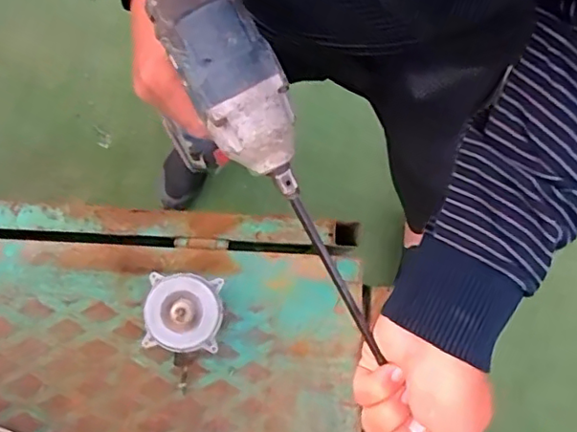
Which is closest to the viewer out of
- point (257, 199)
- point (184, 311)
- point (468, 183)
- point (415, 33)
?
point (468, 183)

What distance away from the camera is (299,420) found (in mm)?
841

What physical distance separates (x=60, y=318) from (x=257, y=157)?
1.944 ft

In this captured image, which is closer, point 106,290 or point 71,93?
point 106,290

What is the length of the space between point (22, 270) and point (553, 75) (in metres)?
0.73

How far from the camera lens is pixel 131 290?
85.4 centimetres

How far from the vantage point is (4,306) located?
0.83 meters

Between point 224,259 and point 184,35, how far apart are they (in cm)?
56.7

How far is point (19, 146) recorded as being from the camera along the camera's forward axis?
1.44 meters

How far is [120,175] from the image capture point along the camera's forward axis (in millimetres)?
1424

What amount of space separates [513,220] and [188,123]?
22.3 cm

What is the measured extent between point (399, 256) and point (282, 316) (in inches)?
24.31

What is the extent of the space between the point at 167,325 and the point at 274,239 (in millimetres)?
214

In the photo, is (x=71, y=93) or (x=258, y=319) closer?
(x=258, y=319)

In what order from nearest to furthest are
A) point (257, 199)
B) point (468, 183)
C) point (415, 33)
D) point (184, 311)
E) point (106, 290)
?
1. point (468, 183)
2. point (415, 33)
3. point (184, 311)
4. point (106, 290)
5. point (257, 199)

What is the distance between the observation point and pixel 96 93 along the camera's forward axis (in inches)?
57.46

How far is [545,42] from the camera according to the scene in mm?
388

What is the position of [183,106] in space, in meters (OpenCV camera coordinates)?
(-0.071, -0.074, 0.400)

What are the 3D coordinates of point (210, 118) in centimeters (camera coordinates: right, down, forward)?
(-4.6, -5.7, 35.2)

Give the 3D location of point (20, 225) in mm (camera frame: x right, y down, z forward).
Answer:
(-385, 13, 854)

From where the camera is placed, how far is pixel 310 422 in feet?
2.75

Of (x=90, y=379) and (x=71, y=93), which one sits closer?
(x=90, y=379)

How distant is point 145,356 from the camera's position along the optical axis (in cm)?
83.4
